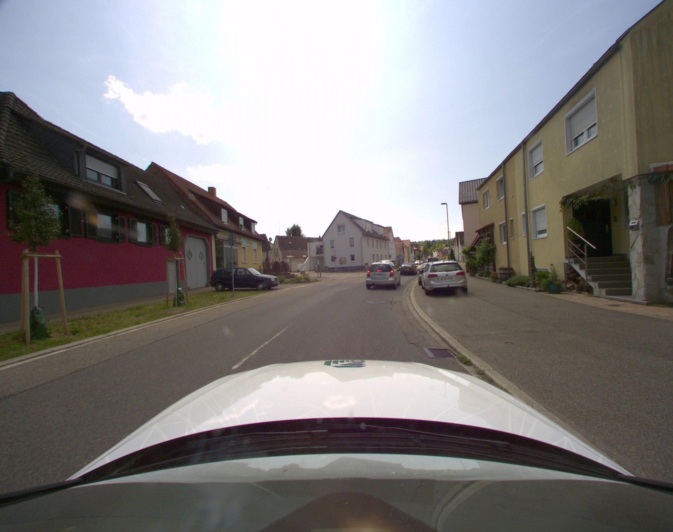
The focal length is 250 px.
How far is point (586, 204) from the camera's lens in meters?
9.32

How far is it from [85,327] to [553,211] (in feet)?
51.4

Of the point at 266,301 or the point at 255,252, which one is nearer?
the point at 266,301

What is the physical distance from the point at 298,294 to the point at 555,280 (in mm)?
10616

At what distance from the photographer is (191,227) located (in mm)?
16490

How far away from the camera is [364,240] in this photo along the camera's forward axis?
149 feet

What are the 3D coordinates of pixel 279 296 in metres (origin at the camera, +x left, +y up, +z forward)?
(2.97, -1.53, 12.11)

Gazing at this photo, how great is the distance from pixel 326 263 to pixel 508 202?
122ft

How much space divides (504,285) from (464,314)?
6944mm

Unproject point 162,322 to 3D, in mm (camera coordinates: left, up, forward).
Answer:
(4957, -1589, 6989)

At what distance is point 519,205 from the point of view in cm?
1290

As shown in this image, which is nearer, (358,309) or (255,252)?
(358,309)

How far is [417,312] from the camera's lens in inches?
309

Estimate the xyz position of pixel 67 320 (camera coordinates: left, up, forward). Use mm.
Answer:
(7795, -1587, 7167)

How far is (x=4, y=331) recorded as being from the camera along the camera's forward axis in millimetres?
6161

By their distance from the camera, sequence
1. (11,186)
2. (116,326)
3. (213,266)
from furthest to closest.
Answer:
1. (213,266)
2. (11,186)
3. (116,326)

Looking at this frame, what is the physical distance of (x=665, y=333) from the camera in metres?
4.21

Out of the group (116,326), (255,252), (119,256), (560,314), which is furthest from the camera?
(255,252)

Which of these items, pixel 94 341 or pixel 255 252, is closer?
pixel 94 341

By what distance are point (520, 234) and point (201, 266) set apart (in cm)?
2075

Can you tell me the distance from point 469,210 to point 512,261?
12169mm

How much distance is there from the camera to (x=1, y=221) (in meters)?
7.54

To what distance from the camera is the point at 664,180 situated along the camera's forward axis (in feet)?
19.5
